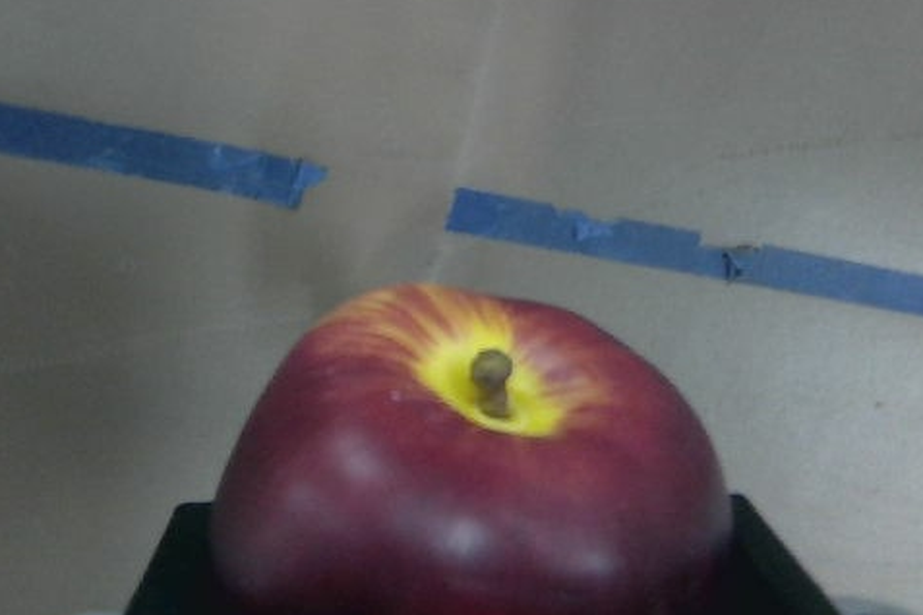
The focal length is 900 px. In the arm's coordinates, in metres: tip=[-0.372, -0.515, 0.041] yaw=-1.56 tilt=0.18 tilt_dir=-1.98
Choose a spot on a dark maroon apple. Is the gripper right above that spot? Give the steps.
Dark maroon apple: at (465, 482)
Going straight down, the gripper lands at: (456, 528)
Gap right in the image ≈ -0.003 m
Gap up in the image ≈ 0.020 m
Image right, in the arm's axes = (cos(yaw), sin(yaw)) = (cos(-1.56), sin(-1.56)) = (0.011, -1.000)
Image up, in the arm's axes = (-sin(yaw), cos(yaw)) = (1.000, 0.011)
Move = gap right × image right + gap up × image up = -0.003 × (0.011, -1.000) + 0.020 × (1.000, 0.011) = (0.020, 0.003) m
Target = tip + move = (-0.372, -0.515) + (0.020, 0.003) = (-0.352, -0.512) m
Length of the move = √(0.020² + 0.003²) = 0.02022 m
Lined up (within 0.02 m)? 0.02022 ≥ 0.02, so no
